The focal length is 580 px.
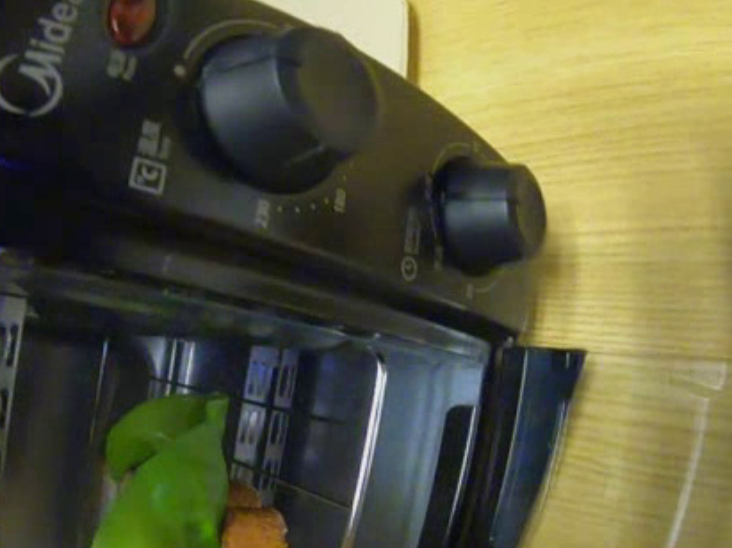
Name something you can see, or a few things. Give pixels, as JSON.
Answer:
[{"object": "smaller black knob", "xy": [488, 214]}, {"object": "large black knob", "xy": [285, 105]}, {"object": "small red lamp", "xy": [130, 11]}, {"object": "wooden bench", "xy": [640, 72]}, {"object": "toaster oven", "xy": [177, 303]}]

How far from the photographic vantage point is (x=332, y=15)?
22.3 cm

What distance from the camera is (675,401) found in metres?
0.16

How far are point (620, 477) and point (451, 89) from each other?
0.662ft

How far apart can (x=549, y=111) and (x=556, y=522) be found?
0.582ft

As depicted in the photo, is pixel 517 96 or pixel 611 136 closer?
pixel 611 136

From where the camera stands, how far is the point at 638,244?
7.46 inches

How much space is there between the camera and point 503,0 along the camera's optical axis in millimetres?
259

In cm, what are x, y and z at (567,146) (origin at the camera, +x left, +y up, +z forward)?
(-8.2, 5.9, 21.9)

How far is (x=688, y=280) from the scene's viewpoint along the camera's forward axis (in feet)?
0.57

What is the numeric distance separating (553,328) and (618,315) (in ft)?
0.09

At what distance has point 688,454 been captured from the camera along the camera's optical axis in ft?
0.51

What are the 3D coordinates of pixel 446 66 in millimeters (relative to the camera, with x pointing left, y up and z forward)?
(-46, 118, 275)

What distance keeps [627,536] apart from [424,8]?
296 mm

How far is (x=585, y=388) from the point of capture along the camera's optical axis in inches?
7.36

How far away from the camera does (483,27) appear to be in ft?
0.87
